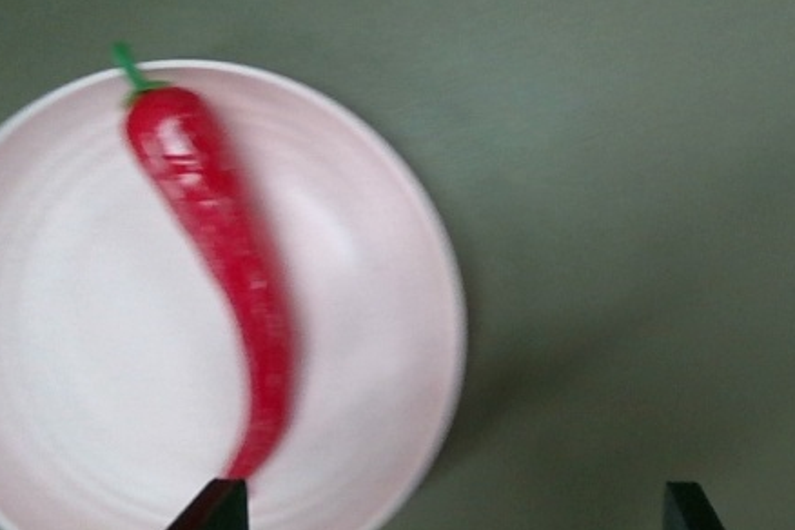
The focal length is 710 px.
Query: Should someone who says the chili at (216, 240) appears right of the gripper in the wrist camera view be corrected?
1: yes 2: no
Result: 1
Query: Is the horizontal gap from the pink plate at (44, 367) to the left edge bigger than half the image width?
1: yes 2: no
Result: 2
